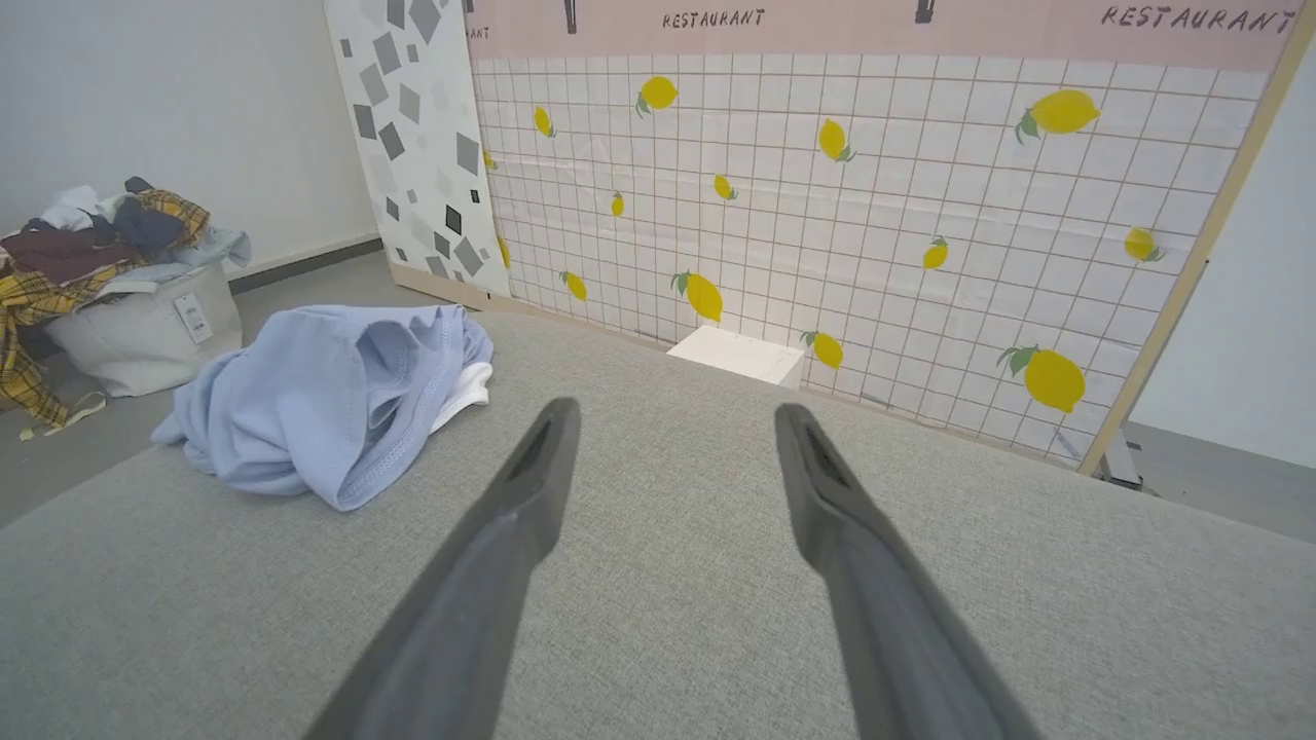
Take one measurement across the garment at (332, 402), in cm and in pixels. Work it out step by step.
Physical size: about 13.2 cm
Endpoints: (267, 322), (394, 479)
Apparent size = sqrt((394 - 267)^2 + (479 - 322)^2) = 202 px
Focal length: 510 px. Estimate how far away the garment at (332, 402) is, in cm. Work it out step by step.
Distance from the camera = focal length * physical size / apparent size = 510 * 13.2 / 202 = 33.3 cm
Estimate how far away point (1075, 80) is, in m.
0.59
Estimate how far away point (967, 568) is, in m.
0.27
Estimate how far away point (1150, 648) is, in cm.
22.4
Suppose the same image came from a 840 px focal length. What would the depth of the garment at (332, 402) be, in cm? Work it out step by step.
Distance from the camera = focal length * physical size / apparent size = 840 * 13.2 / 202 = 54.9 cm
